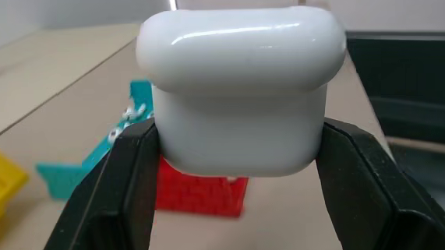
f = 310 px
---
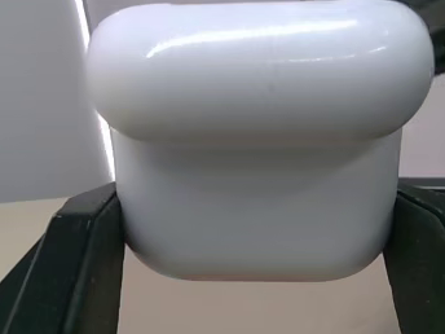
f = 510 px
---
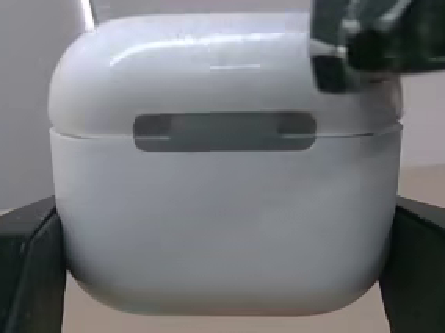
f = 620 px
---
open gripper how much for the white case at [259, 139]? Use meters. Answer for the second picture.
0.046
